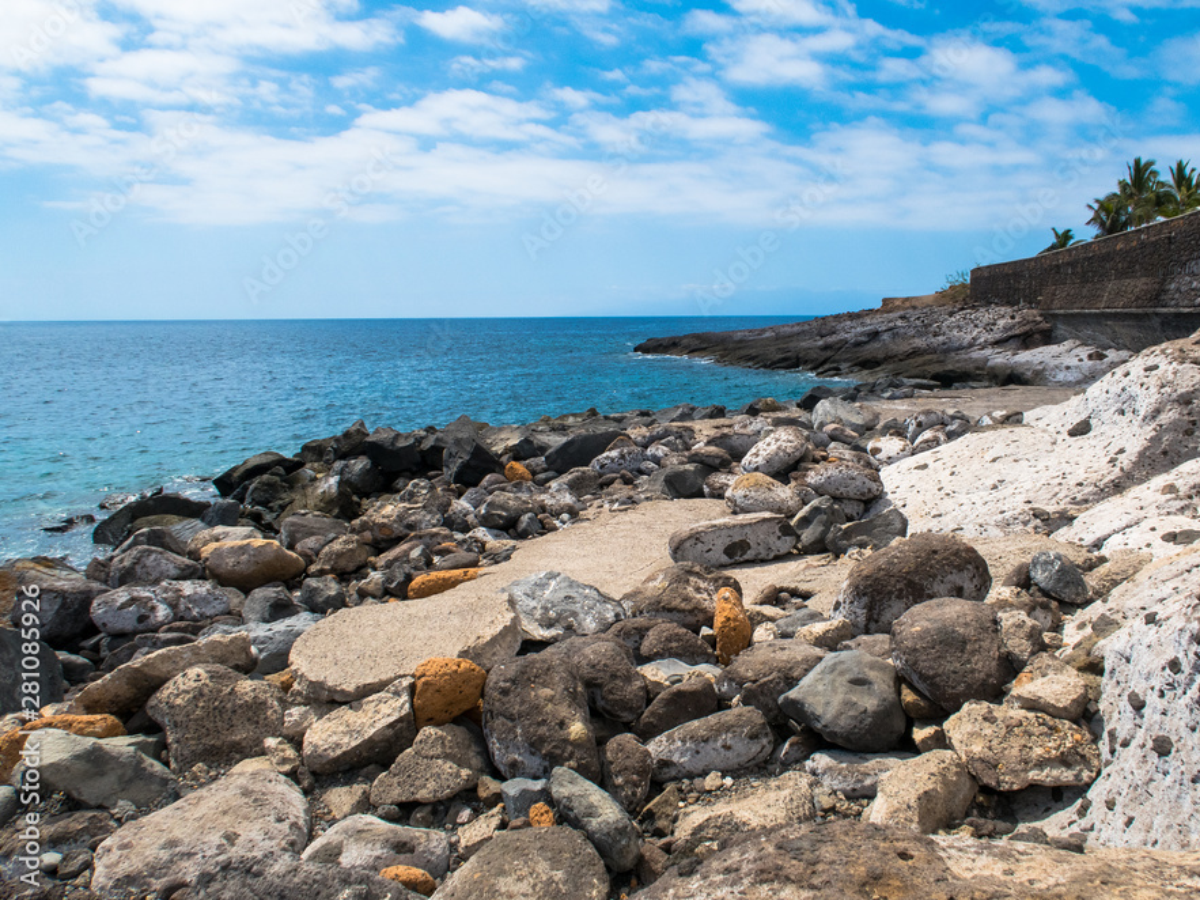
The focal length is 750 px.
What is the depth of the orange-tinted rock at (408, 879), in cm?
259.9
